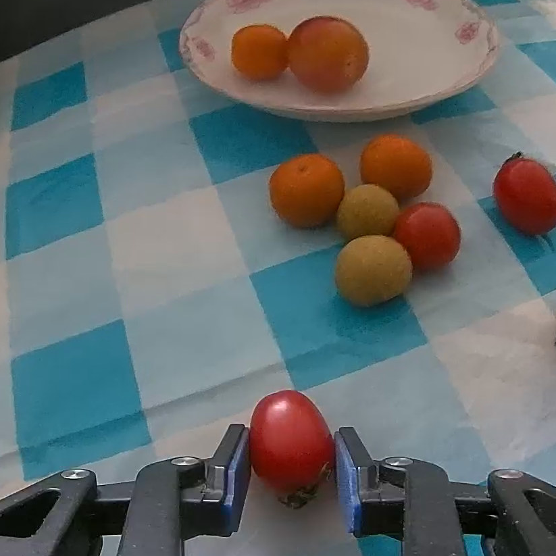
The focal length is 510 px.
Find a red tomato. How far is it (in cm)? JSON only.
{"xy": [289, 440], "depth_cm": 14.5}
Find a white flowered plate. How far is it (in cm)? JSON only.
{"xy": [432, 35], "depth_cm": 27.6}
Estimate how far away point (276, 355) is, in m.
0.194
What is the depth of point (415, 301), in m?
0.202
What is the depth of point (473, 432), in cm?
17.5
